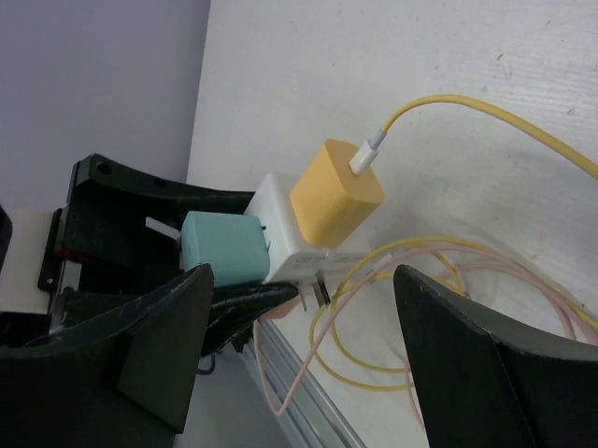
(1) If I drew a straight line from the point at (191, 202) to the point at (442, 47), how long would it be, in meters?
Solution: 0.196
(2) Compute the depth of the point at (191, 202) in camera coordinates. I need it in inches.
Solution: 9.2
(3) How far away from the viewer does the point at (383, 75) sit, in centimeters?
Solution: 29.0
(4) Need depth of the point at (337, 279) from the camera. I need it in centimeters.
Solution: 23.4
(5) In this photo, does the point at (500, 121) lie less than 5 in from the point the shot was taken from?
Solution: Nope.
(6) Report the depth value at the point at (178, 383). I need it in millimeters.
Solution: 111
